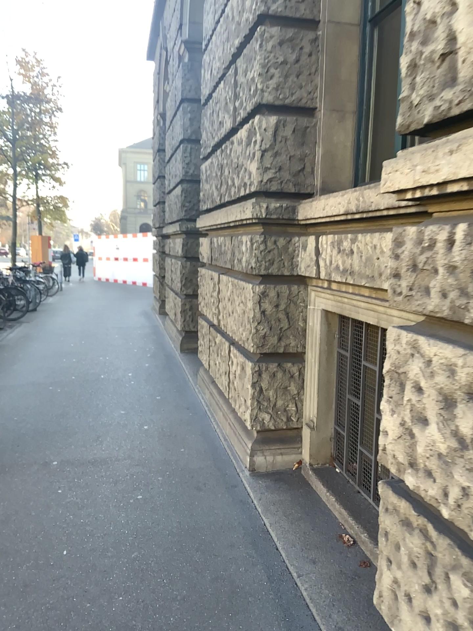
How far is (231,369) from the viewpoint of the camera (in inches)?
154

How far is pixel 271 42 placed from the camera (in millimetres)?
3299

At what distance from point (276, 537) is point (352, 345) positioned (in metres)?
1.13

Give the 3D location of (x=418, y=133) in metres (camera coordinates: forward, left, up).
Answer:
(1.50, -0.52, 0.50)

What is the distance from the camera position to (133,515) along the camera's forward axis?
2.94 metres

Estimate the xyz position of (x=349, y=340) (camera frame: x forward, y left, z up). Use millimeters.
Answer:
(3070, -669, -185)

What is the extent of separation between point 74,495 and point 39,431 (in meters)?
1.28

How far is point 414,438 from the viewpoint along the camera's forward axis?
4.88ft

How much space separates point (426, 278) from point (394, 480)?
639mm

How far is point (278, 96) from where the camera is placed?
10.7 ft

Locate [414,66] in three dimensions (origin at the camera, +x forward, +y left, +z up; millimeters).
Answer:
(1487, -506, 685)

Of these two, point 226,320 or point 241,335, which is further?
point 226,320

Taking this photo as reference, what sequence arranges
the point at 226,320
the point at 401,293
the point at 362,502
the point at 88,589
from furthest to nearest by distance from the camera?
1. the point at 226,320
2. the point at 362,502
3. the point at 88,589
4. the point at 401,293

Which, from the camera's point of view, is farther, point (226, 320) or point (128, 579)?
point (226, 320)

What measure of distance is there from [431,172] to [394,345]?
0.53 metres

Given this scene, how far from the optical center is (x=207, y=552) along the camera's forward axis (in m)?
2.59

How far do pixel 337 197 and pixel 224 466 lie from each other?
2.00 meters

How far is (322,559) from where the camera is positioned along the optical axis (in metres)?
2.48

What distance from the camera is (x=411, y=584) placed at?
4.98ft

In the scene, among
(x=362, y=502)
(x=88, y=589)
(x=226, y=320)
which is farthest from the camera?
(x=226, y=320)

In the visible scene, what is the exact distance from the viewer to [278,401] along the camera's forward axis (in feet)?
11.2

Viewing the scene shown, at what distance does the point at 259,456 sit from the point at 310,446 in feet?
1.22
